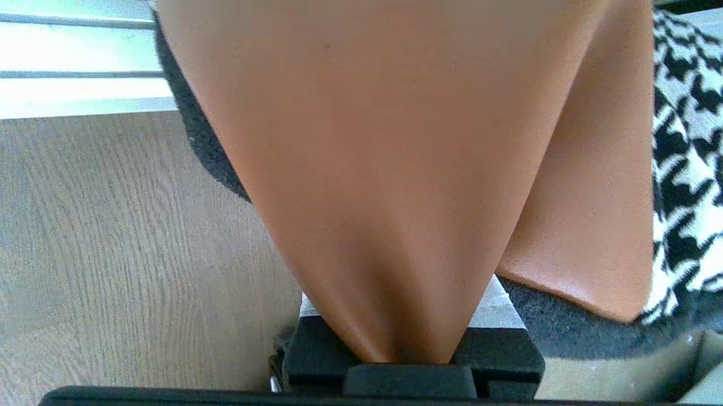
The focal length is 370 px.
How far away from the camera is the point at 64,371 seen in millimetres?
421

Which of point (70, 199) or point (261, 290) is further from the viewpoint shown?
point (261, 290)

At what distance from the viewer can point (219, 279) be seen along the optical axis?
0.498 meters

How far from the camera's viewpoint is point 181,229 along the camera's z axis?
456 mm

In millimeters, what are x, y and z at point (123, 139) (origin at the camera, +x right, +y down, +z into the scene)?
(-260, -73, 400)

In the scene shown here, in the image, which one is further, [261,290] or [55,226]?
[261,290]

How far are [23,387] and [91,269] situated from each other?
0.144 m

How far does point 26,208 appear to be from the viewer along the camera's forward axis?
14.54 inches

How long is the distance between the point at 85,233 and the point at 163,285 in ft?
0.345

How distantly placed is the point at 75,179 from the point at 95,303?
0.146m

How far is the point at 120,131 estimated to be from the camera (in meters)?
0.397

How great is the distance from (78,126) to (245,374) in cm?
39.7

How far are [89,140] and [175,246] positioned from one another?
0.149m

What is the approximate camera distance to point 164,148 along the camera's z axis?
0.424 m

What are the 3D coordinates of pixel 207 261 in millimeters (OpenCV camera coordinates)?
(-204, 72, 483)

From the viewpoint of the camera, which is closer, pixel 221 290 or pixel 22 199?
pixel 22 199

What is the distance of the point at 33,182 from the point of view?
36.7 cm

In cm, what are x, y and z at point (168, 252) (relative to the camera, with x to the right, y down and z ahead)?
(-24.0, 5.7, 45.4)

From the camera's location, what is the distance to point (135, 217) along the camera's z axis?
42.5 centimetres

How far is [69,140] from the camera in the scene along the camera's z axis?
375 mm

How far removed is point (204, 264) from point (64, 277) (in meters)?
0.144
